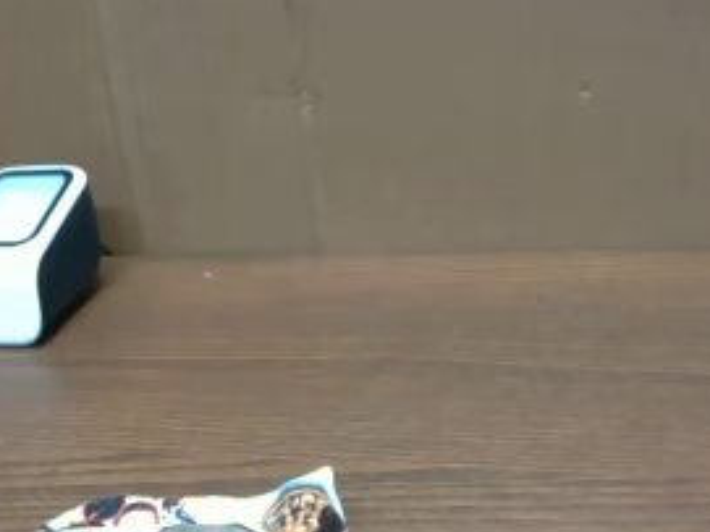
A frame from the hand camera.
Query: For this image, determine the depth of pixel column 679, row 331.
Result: 50.2 cm
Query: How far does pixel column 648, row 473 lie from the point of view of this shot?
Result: 38.9 cm
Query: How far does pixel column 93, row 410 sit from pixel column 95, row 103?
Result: 26.8 cm
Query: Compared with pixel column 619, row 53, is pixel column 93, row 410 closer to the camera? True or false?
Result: true
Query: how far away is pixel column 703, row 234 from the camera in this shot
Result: 59.2 cm
